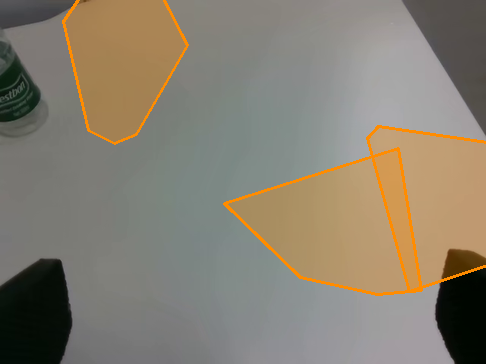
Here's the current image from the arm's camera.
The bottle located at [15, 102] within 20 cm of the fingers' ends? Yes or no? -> No.
